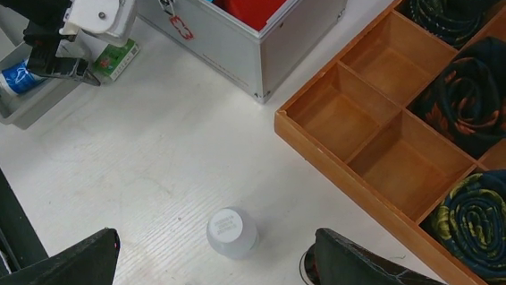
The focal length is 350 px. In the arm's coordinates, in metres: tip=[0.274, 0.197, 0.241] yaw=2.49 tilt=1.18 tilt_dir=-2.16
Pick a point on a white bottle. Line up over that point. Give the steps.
White bottle: at (231, 229)
Where the gripper would land: (247, 272)
Error right in the image ≈ -0.007 m
Error up in the image ≈ 0.027 m
Image right, in the arm's axes = (cos(yaw), sin(yaw)) = (cos(2.49), sin(2.49)) = (-0.795, 0.606)
Image up, in the arm's axes = (-sin(yaw), cos(yaw)) = (-0.606, -0.795)
Move = error right * image right + error up * image up = -0.007 * (-0.795, 0.606) + 0.027 * (-0.606, -0.795) = (-0.011, -0.026) m
New position = tip + move = (0.274, 0.197) + (-0.011, -0.026) = (0.263, 0.171) m
Distance to move = sqrt((-0.011)^2 + (-0.026)^2) = 0.028 m
Already lined up (within 0.02 m)? 0.028 >= 0.02, so no
